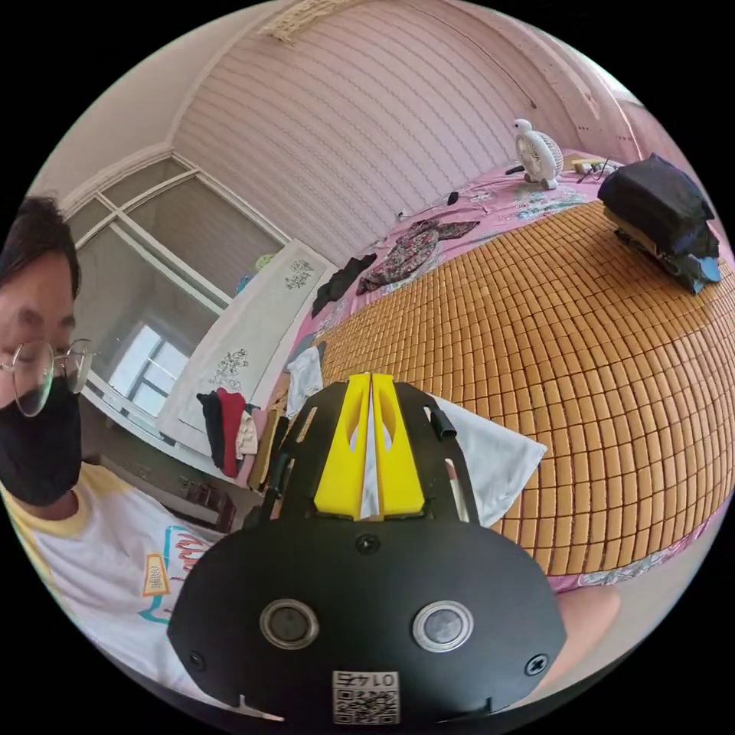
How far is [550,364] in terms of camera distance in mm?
268

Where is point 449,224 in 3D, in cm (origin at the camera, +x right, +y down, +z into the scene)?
(35.6, -66.0, 77.1)

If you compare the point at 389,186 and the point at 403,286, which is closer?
the point at 403,286

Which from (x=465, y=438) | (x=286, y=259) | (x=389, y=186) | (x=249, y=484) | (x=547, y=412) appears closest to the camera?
(x=547, y=412)

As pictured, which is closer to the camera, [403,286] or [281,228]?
[403,286]

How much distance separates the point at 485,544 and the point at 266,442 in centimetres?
82.9

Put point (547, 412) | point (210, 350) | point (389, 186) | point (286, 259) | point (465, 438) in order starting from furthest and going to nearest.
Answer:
point (286, 259) → point (389, 186) → point (210, 350) → point (465, 438) → point (547, 412)

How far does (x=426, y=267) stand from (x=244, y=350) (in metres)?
1.074

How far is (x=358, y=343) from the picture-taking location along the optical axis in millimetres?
755

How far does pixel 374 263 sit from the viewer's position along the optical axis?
3.995 feet

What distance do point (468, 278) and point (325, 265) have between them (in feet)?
5.200

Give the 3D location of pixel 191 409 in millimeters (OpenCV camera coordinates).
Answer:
(-917, 175, 883)

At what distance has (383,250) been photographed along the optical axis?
48.73 inches

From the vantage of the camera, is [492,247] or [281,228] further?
[281,228]

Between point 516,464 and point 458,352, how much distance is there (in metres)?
0.251

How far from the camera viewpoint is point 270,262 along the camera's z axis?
143.0 cm

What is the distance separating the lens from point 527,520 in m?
0.188

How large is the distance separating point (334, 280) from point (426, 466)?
153.0 cm

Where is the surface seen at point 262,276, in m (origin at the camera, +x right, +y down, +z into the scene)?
(-0.767, -0.711, 1.355)

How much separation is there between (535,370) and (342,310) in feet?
3.195

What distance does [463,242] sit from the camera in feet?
2.121

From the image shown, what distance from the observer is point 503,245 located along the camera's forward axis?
48.7 cm

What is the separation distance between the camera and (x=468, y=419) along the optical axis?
32.3 centimetres
